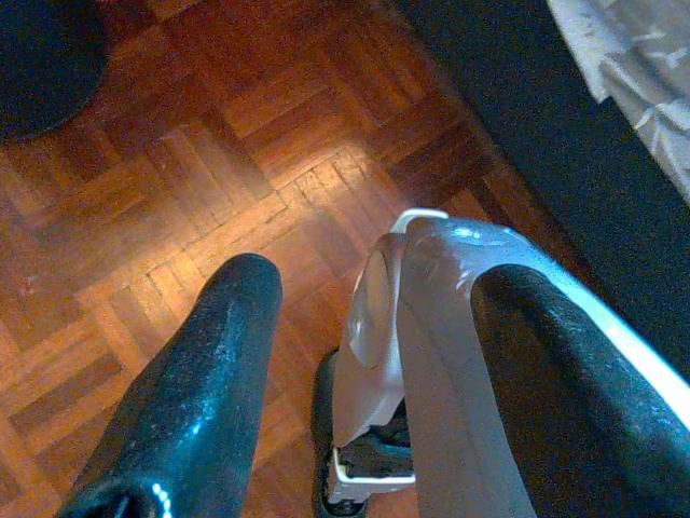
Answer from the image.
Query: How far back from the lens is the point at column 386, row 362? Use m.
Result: Approximately 0.221 metres.
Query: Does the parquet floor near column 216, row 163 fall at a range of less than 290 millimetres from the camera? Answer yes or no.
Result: no
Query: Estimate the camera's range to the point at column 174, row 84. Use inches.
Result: Roughly 23.0 inches.
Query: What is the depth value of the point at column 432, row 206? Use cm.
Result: Looks like 56.1 centimetres.
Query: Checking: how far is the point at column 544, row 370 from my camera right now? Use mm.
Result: It's 72 millimetres away.
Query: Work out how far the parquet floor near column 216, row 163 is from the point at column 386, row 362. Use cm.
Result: Around 43.7 centimetres.
